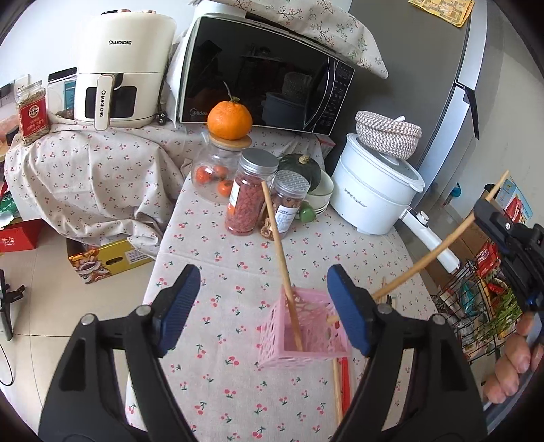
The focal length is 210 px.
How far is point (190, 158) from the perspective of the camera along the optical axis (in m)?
0.496

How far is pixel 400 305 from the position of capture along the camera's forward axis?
331 millimetres

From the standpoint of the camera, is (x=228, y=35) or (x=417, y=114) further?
(x=417, y=114)

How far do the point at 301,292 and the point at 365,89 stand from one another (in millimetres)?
758

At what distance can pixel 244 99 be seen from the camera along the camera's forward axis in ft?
1.394

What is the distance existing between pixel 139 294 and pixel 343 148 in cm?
89.0

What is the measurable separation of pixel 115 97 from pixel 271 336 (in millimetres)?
516

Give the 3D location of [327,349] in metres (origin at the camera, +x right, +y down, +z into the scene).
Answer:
(0.071, 0.151, 0.188)

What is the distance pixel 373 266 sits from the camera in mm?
401

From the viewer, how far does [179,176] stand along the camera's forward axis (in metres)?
0.489

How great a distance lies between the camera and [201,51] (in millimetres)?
301

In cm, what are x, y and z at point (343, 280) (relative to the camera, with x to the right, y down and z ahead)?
(4.0, 3.3, 9.4)

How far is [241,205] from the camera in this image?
1.069 ft

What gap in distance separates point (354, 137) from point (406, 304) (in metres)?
0.407

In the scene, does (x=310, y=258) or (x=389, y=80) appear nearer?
(x=310, y=258)

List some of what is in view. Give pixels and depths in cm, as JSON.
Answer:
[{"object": "cherry cloth", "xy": [217, 370], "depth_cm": 19.5}]

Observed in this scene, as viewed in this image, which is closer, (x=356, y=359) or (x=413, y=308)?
(x=356, y=359)

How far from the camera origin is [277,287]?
31.2cm
